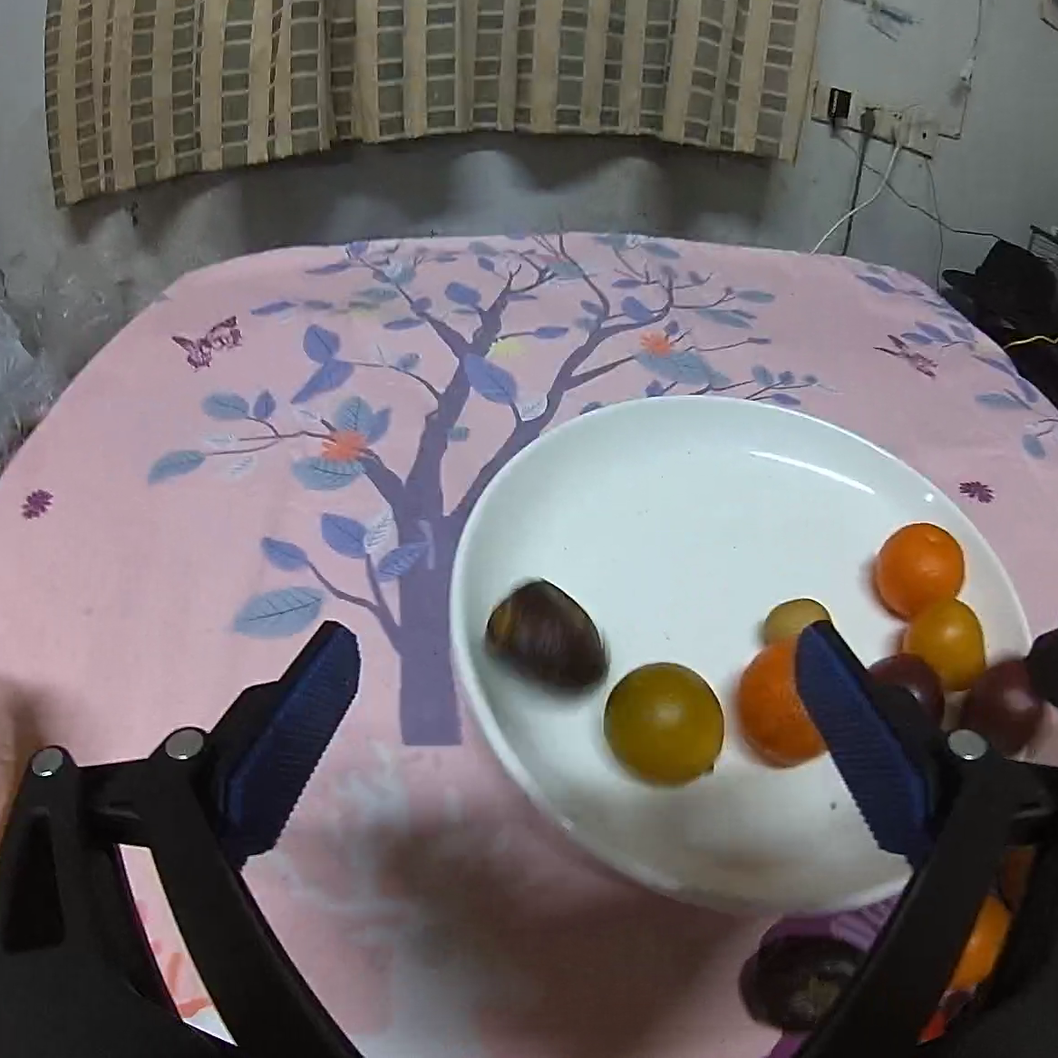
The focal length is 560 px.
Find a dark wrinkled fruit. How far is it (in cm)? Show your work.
Position in the image: (539, 630)
Edges: (525, 676), (577, 603)
Apparent size = sqrt((577 - 525)^2 + (676 - 603)^2) = 90 px
True size ≈ 3.0 cm
Distance from the camera = focal length * true size / apparent size = 560 * 3.0 / 90 = 18.7 cm
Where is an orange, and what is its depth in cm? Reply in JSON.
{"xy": [917, 565], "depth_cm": 20.9}
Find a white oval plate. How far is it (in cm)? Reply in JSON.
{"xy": [675, 515], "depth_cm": 26.4}
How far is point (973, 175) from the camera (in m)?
0.914
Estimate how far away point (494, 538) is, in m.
0.220
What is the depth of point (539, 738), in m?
0.168
